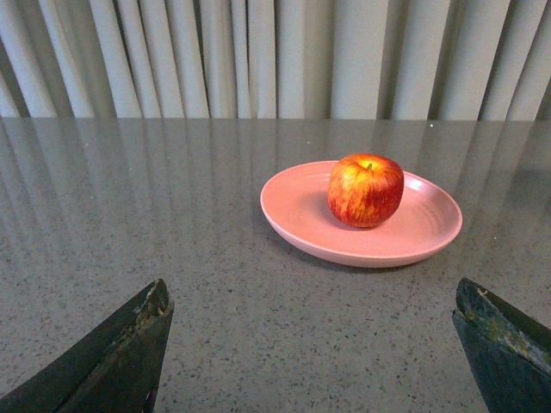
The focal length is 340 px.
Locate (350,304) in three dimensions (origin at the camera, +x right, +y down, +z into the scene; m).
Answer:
(0.055, 0.068, 0.252)

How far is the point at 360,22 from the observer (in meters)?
0.61

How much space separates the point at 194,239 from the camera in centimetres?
32.5

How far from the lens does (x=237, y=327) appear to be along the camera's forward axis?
0.764 ft

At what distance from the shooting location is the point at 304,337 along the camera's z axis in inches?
8.86

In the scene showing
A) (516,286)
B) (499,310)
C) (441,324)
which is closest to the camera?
(499,310)

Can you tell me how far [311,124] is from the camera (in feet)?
2.22

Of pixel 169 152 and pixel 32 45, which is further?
pixel 32 45

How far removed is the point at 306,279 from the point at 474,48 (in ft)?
2.01

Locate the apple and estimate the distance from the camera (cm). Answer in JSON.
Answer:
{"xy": [364, 189], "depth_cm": 30.2}

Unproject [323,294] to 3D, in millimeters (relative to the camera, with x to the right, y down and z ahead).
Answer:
(36, 63, 260)

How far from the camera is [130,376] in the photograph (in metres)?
0.08

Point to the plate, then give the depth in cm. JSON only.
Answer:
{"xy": [300, 216], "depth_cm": 35.3}

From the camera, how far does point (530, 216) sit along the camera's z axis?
37.0 centimetres

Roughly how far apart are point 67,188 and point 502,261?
47.6 cm

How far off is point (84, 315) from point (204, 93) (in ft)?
1.81

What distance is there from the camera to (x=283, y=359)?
0.21 metres

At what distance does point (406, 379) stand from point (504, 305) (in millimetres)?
139
